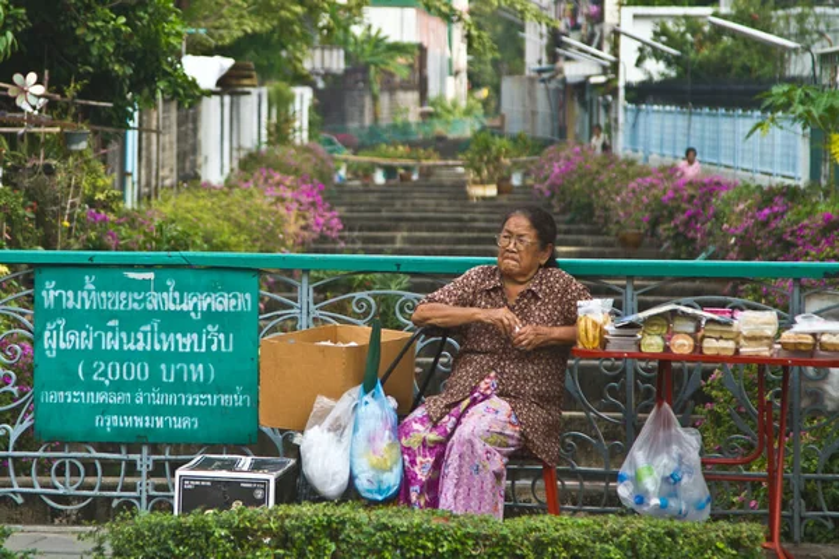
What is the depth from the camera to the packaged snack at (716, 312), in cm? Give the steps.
Opposite edges: (702, 308), (732, 314)
Actual size across the line of sight ≈ 11.9 cm
Size in pixels = √((732 − 702)² + (314 − 308)²) = 31 px
Focal length ≈ 2800 px
Depth = focal length × actual size ÷ size in pixels = 2800 × 11.9 ÷ 31 = 1074.8 cm
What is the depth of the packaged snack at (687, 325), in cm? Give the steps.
Opposite edges: (671, 323), (699, 326)
Actual size across the line of sight ≈ 10.2 cm
Size in pixels = √((699 − 671)² + (326 − 323)²) = 28 px
Depth = focal length × actual size ÷ size in pixels = 2800 × 10.2 ÷ 28 = 1020.0 cm
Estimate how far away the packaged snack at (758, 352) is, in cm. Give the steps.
Opposite edges: (738, 351), (773, 352)
Actual size across the line of sight ≈ 12.8 cm
Size in pixels = √((773 − 738)² + (352 − 351)²) = 35 px
Depth = focal length × actual size ÷ size in pixels = 2800 × 12.8 ÷ 35 = 1024.0 cm
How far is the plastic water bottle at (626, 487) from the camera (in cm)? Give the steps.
Opposite edges: (626, 471), (624, 505)
Actual size across the line of sight ≈ 13.0 cm
Size in pixels = √((626 − 624)² + (505 − 471)²) = 34 px
Depth = focal length × actual size ÷ size in pixels = 2800 × 13.0 ÷ 34 = 1070.6 cm
